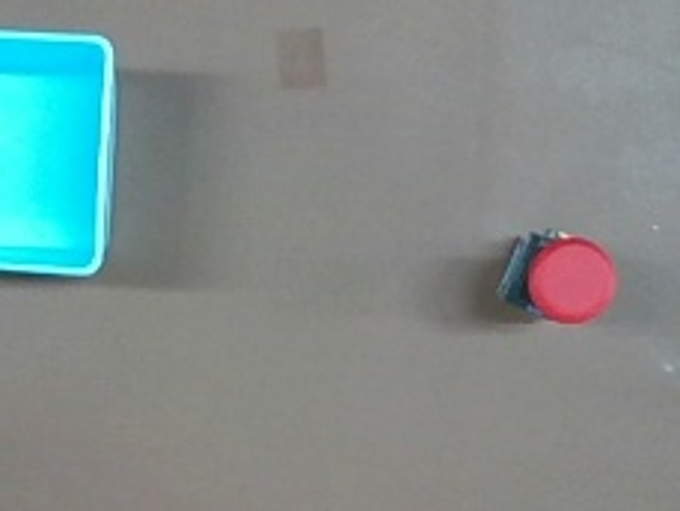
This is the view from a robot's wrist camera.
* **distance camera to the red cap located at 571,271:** 51 cm
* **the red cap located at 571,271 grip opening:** 4 cm
